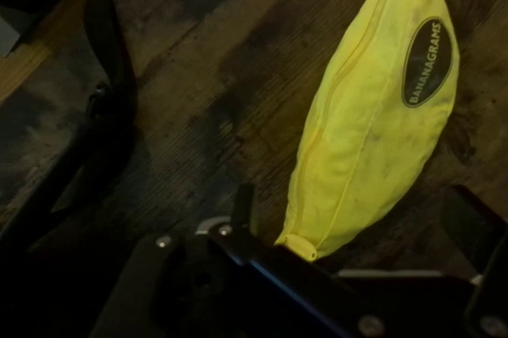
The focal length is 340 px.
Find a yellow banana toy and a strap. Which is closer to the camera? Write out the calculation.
Yellow banana toy: pixel (374, 140), depth ≈ 21.0 cm
Strap: pixel (107, 51), depth ≈ 23.3 cm
Compare the depths: 21.0 < 23.3
Closer to the camera: yellow banana toy
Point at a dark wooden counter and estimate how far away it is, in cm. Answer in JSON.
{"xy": [195, 107], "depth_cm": 25.2}
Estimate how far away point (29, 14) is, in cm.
21.9
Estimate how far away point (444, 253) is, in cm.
29.2
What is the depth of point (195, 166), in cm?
26.2
